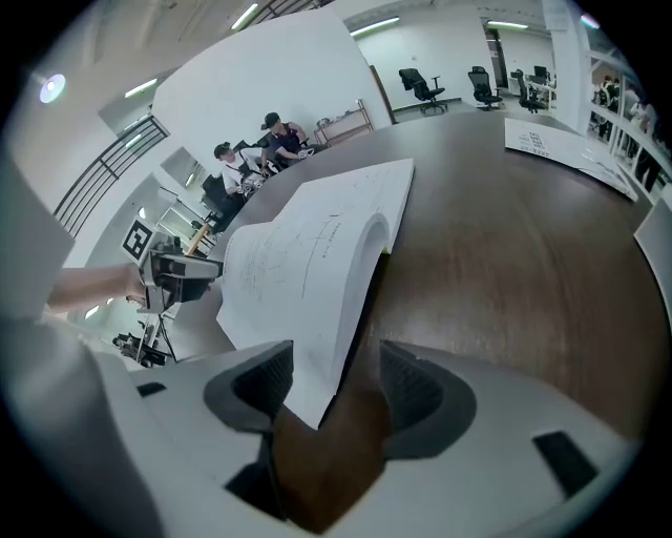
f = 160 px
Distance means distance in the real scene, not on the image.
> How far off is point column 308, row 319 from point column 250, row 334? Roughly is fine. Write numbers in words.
twelve centimetres
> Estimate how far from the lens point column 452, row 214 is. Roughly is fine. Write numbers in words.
fourteen centimetres
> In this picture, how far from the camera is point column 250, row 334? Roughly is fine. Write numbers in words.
nineteen centimetres
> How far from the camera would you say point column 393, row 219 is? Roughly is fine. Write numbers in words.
eighteen centimetres
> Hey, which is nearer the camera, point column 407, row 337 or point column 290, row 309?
point column 407, row 337
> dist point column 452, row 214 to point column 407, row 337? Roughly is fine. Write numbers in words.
fourteen centimetres
